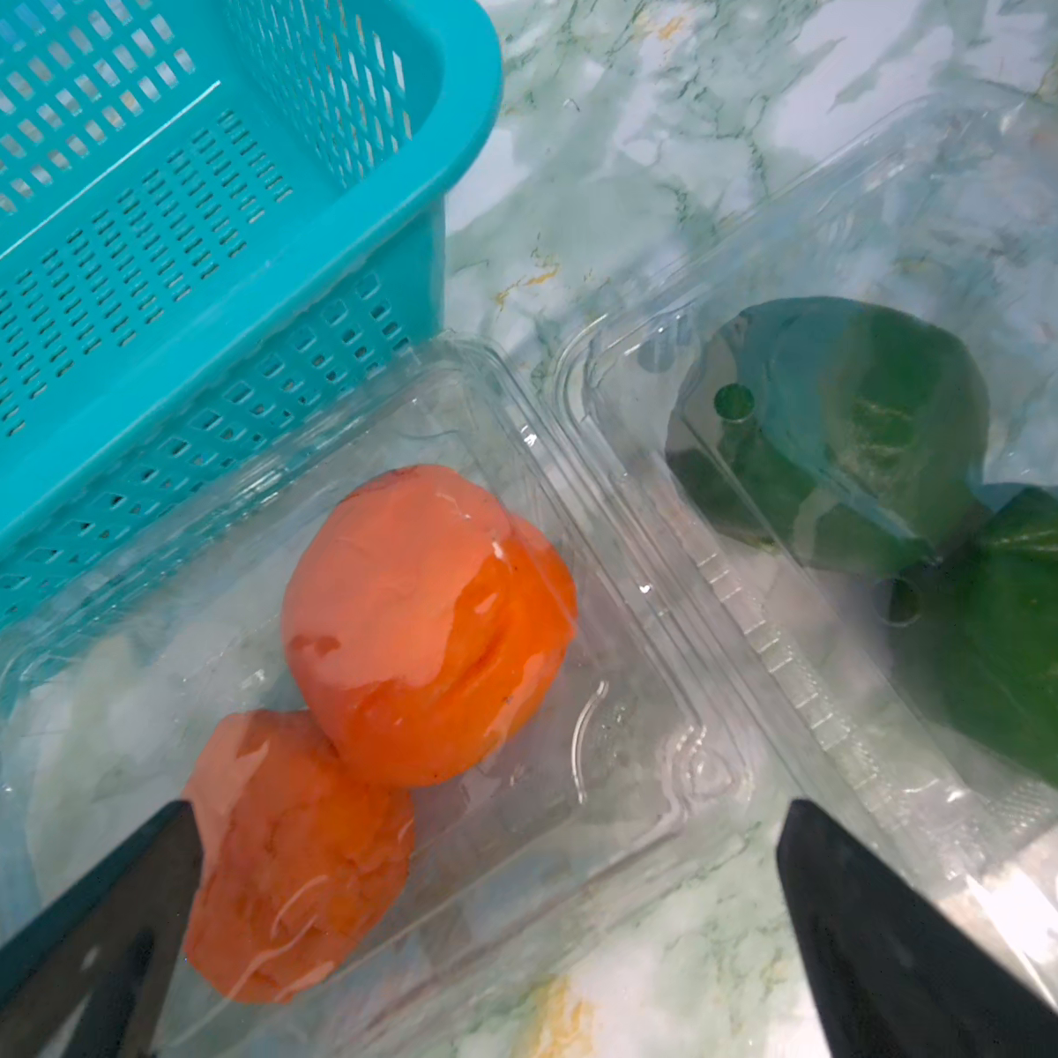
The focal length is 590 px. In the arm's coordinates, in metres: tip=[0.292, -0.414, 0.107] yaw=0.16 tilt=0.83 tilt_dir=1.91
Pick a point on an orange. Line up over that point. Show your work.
Orange: at (433, 592)
Going straight down, the gripper lands at: (534, 781)
Gap right in the picture ≈ -0.016 m
Gap up in the picture ≈ 0.043 m
Picture right, in the arm's axes = (cos(yaw), sin(yaw)) = (cos(0.16), sin(0.16)) = (0.987, 0.159)
Picture up, in the arm's axes = (-sin(yaw), cos(yaw)) = (-0.159, 0.987)
Move = gap right · picture right + gap up · picture up = -0.016 · (0.987, 0.159) + 0.043 · (-0.159, 0.987) = (-0.023, 0.040) m
New position = tip + move = (0.292, -0.414) + (-0.023, 0.040) = (0.269, -0.374) m
Distance to move = √((-0.023)² + 0.040²) = 0.046 m
Lined up to begin with (within 0.02 m)? 0.046 ≥ 0.02, so no
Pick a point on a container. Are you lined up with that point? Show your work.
Container: at (973, 222)
Going straight down, the gripper lands at: (534, 781)
Gap right in the picture ≈ 0.155 m
Gap up in the picture ≈ 0.165 m
Picture right, in the arm's axes = (cos(yaw), sin(yaw)) = (cos(0.16), sin(0.16)) = (0.987, 0.159)
Picture up, in the arm's axes = (-sin(yaw), cos(yaw)) = (-0.159, 0.987)
Move = gap right · picture right + gap up · picture up = 0.155 · (0.987, 0.159) + 0.165 · (-0.159, 0.987) = (0.127, 0.188) m
New position = tip + move = (0.292, -0.414) + (0.127, 0.188) = (0.419, -0.226) m
Distance to move = √(0.127² + 0.188²) = 0.227 m
Lined up (within 0.02 m)? 0.227 ≥ 0.02, so no
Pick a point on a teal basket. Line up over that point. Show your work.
Teal basket: at (3, 255)
Going straight down, the gripper lands at: (534, 781)
Gap right in the picture ≈ -0.256 m
Gap up in the picture ≈ 0.221 m
Picture right, in the arm's axes = (cos(yaw), sin(yaw)) = (cos(0.16), sin(0.16)) = (0.987, 0.159)
Picture up, in the arm's axes = (-sin(yaw), cos(yaw)) = (-0.159, 0.987)
Move = gap right · picture right + gap up · picture up = -0.256 · (0.987, 0.159) + 0.221 · (-0.159, 0.987) = (-0.288, 0.177) m
New position = tip + move = (0.292, -0.414) + (-0.288, 0.177) = (0.004, -0.237) m
Distance to move = √((-0.288)² + 0.177²) = 0.338 m
Lined up to begin with (within 0.02 m)? 0.338 ≥ 0.02, so no
